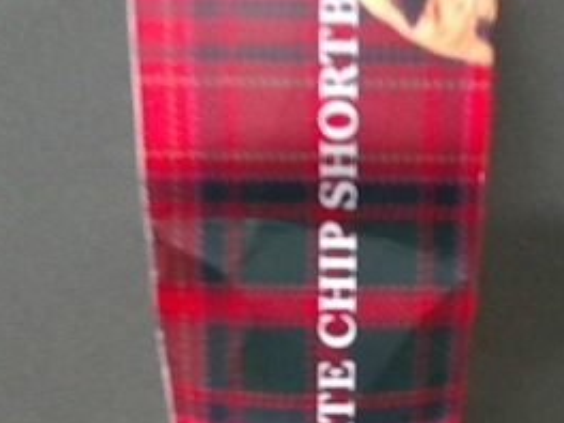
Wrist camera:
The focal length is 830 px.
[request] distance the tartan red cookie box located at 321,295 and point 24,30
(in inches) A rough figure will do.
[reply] ~4 in.
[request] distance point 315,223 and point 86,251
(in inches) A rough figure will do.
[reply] ~4 in.
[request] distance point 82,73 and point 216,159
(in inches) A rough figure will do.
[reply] ~3 in.
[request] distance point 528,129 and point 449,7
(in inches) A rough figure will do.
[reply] ~3 in.
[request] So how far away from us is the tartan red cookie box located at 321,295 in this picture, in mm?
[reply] ~84 mm.
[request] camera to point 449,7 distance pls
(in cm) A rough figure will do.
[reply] ~8 cm.
